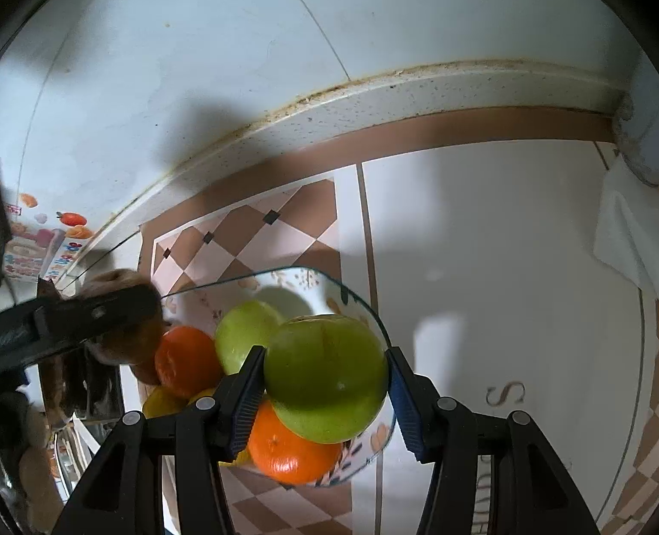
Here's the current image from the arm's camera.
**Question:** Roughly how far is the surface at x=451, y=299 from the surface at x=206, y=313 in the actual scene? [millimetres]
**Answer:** 203

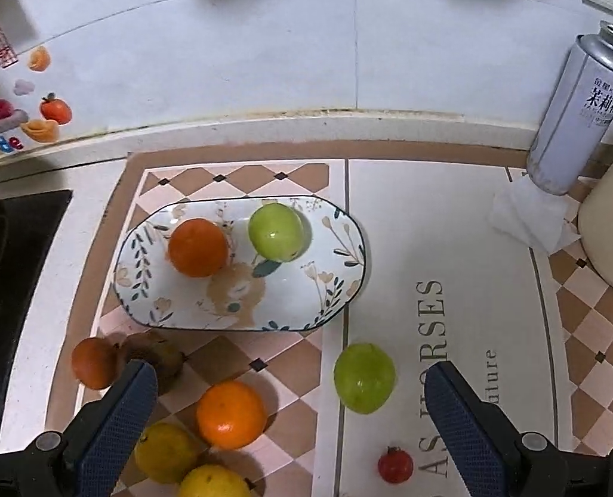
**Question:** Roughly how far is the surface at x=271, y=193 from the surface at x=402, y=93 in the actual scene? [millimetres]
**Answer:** 211

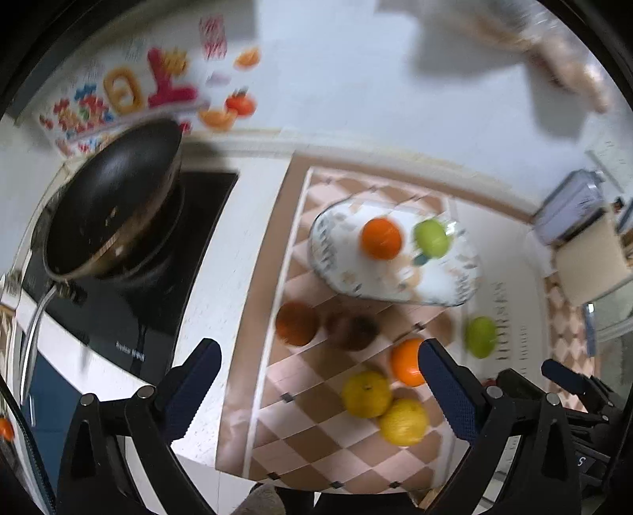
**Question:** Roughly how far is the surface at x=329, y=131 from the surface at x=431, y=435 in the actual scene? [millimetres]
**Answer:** 529

